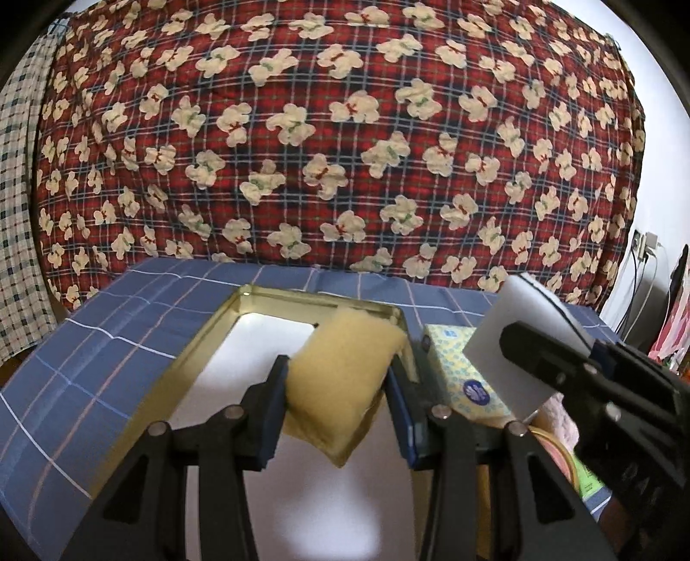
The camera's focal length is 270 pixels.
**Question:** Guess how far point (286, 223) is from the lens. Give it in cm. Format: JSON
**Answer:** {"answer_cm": 43.4}

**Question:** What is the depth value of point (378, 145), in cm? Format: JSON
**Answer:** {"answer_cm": 36.1}

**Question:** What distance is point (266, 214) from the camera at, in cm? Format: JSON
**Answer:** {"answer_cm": 42.3}

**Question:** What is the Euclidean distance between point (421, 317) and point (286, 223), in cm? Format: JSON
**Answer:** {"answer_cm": 27.0}

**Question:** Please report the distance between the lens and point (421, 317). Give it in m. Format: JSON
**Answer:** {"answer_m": 0.384}

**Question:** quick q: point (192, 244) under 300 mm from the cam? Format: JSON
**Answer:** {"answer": false}

